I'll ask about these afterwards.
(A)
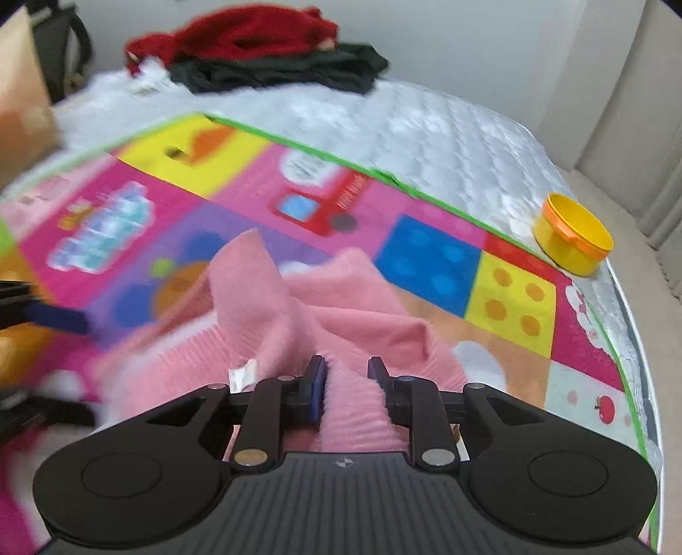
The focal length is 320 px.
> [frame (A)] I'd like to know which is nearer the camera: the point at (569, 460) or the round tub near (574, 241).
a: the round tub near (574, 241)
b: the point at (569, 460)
b
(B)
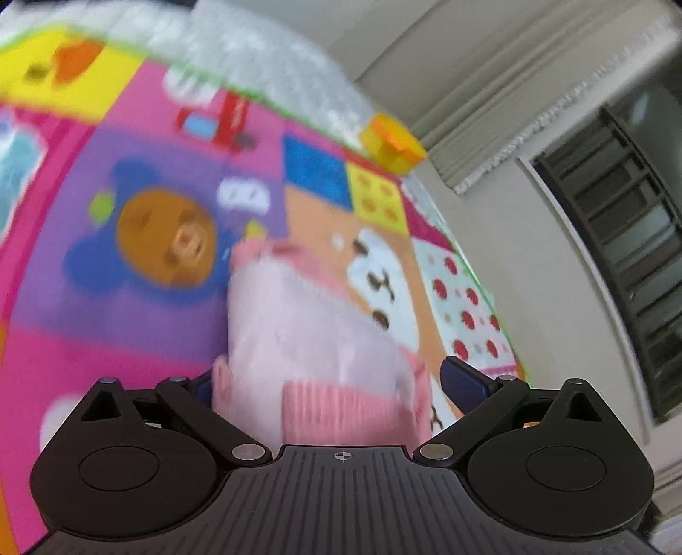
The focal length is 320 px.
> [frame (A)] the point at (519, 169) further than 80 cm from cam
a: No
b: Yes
a
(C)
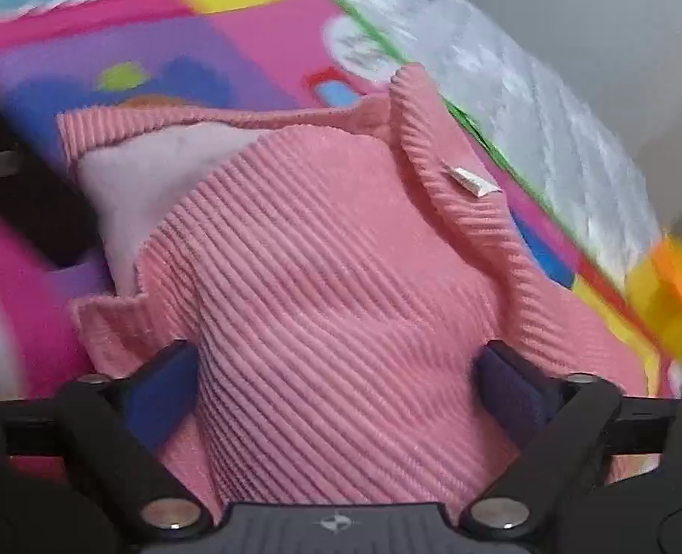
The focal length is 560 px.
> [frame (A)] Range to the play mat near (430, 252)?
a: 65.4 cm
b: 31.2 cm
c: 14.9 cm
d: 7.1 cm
b
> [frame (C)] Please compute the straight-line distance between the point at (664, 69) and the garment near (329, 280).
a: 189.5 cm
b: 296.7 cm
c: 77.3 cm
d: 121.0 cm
d
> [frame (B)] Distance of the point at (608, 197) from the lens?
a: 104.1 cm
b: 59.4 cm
a
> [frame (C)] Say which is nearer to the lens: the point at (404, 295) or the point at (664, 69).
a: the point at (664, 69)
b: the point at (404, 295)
b
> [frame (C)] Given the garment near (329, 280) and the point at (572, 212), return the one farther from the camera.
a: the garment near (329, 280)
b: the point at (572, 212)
b
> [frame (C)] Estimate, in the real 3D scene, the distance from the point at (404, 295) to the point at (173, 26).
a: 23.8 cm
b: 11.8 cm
a
